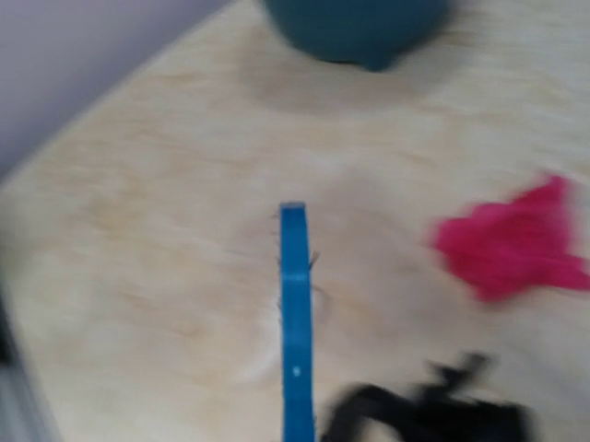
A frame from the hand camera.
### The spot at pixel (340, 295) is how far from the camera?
About 319mm from the camera.

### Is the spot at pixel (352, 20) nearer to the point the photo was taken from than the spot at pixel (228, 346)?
No

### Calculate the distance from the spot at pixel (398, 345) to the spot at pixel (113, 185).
About 334mm apart.

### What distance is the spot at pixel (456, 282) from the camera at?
297mm, roughly.

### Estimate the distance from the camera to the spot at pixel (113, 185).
Roughly 472mm.

